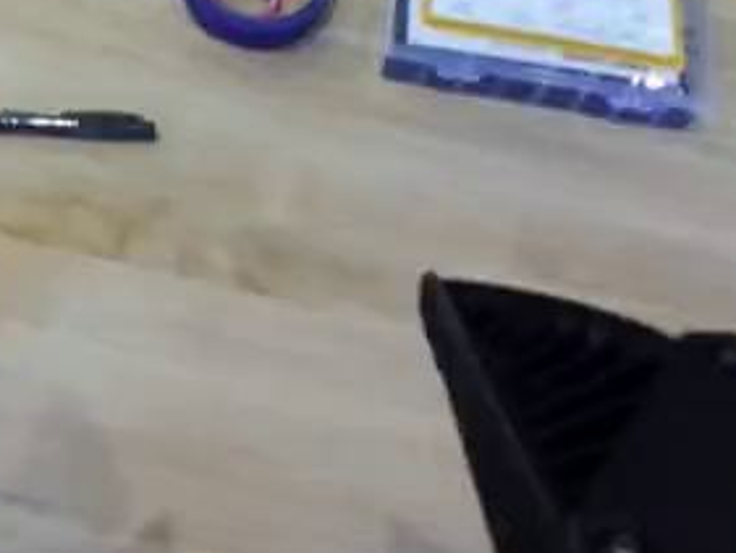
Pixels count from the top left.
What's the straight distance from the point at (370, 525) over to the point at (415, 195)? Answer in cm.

19.0 cm or so.

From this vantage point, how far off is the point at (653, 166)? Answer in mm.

612 mm, roughly.

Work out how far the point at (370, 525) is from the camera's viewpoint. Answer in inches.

Looks like 18.9 in.

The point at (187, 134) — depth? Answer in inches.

Close to 21.6 in.

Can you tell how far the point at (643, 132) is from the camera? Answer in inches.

24.5 in or so.

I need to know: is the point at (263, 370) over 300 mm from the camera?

Yep.

